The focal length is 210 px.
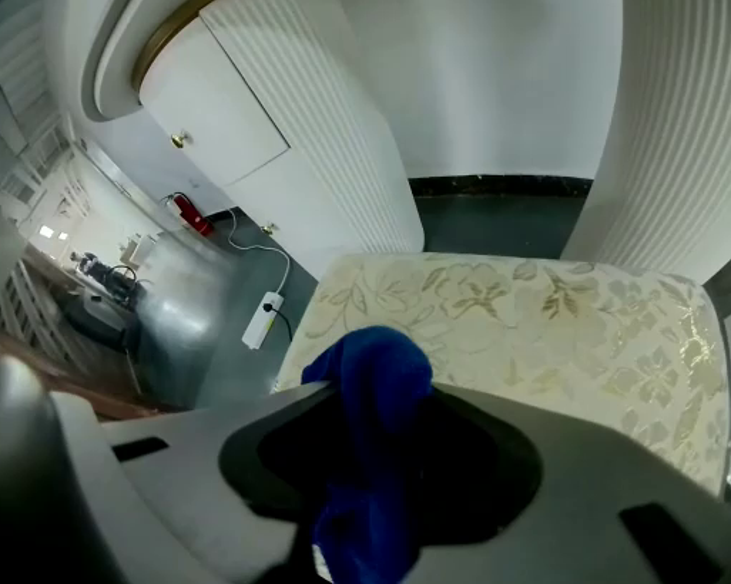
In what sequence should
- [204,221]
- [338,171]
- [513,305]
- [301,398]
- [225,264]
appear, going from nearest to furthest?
1. [301,398]
2. [513,305]
3. [338,171]
4. [225,264]
5. [204,221]

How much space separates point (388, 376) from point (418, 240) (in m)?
0.56

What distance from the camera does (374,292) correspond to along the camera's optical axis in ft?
0.51

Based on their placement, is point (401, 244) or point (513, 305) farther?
point (401, 244)

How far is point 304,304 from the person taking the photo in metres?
0.81

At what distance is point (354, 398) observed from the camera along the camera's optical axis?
0.09 metres

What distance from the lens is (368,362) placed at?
98 millimetres

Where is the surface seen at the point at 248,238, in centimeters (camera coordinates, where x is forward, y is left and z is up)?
(116.7, 69.5, 30.7)

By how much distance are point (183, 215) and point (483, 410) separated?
2.00 metres

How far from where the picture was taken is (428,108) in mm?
476

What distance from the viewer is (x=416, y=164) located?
0.66m

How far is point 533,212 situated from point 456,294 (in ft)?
2.35

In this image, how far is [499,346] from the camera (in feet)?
0.34

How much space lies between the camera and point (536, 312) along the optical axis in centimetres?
10.3

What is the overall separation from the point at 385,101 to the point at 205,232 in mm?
1656

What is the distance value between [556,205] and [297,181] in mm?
805

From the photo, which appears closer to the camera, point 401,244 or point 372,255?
point 372,255

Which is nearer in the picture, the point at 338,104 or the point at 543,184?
the point at 338,104

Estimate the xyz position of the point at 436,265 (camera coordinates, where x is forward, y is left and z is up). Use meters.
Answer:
(0.146, -0.051, 0.018)

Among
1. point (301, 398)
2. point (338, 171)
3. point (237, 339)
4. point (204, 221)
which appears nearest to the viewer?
point (301, 398)

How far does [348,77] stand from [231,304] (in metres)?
1.05

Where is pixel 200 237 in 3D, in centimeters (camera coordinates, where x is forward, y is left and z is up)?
(151.0, 137.6, 42.9)

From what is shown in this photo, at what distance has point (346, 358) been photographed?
100 millimetres
